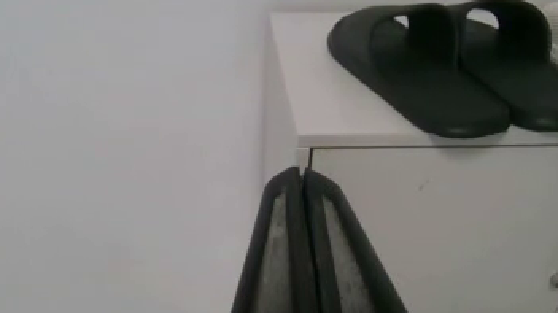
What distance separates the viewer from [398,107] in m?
0.31

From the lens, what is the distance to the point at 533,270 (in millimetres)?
367

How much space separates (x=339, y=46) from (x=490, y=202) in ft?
0.47

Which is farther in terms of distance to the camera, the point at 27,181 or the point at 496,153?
the point at 27,181

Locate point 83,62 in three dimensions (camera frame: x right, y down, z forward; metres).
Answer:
(-0.187, -0.089, 0.492)

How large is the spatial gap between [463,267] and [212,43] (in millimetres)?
299

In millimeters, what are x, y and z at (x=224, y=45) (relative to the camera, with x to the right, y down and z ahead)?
(-53, -104, 498)

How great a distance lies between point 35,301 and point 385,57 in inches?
21.09

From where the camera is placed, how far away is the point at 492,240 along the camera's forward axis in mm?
345

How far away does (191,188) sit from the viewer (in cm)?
57.0

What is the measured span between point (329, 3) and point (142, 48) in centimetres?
17.9

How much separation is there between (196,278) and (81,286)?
0.14 metres

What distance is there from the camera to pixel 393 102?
1.037 ft

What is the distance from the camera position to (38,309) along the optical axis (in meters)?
0.64

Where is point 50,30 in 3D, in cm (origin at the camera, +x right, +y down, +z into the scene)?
(-21.0, -11.4, 47.3)

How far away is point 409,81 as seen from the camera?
326 mm

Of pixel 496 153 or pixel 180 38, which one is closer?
pixel 496 153

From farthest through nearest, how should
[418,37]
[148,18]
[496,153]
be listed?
1. [148,18]
2. [418,37]
3. [496,153]

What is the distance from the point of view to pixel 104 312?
0.65 metres

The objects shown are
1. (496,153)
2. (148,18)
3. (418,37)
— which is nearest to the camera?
(496,153)

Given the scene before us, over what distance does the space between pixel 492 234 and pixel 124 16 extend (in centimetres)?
35.8

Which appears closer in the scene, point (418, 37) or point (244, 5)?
point (418, 37)

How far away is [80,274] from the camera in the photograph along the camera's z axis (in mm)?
617
